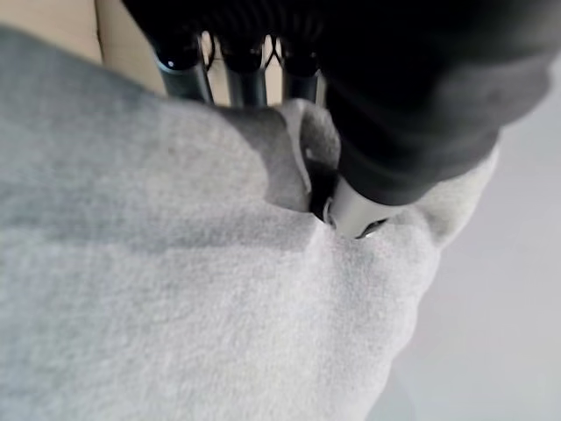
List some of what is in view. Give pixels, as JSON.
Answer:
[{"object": "grey cloth", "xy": [176, 288]}]

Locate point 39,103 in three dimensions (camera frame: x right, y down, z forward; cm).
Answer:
(-5.9, -2.9, 6.5)

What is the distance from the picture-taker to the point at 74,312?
74 millimetres

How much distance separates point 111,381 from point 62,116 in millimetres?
71

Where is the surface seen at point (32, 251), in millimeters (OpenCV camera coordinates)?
(-64, 6, 70)

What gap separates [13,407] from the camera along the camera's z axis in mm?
64

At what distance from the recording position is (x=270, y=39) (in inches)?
5.32

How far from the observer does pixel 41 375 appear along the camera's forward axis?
0.068 meters

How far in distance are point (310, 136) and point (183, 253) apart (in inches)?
2.56

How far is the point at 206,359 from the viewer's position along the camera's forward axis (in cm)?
9.1

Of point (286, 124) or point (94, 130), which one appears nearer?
point (94, 130)

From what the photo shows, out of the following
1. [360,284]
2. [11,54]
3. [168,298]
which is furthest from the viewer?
[360,284]

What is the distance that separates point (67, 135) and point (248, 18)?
55mm

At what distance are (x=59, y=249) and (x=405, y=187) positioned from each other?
0.305 ft

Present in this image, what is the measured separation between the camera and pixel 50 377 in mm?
69

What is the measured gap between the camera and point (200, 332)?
0.296 ft

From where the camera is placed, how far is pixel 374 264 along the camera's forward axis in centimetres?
12.2

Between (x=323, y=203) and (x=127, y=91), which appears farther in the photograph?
(x=323, y=203)
